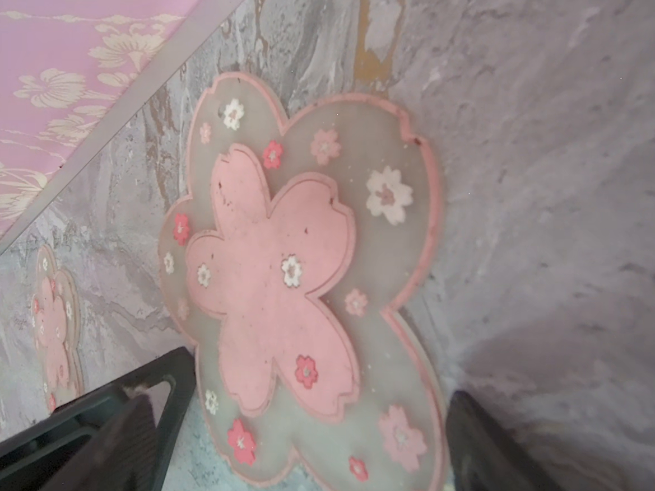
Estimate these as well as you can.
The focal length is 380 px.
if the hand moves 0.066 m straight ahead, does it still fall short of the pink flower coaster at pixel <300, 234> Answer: no
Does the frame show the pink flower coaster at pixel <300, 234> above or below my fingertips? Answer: In the frame, the pink flower coaster at pixel <300, 234> is above the fingertips.
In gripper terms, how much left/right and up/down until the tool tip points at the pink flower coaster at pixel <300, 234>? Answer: Correction is 0.001 m to the right and 0.020 m up.
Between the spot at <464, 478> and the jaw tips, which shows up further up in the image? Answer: The jaw tips are further up in the image.
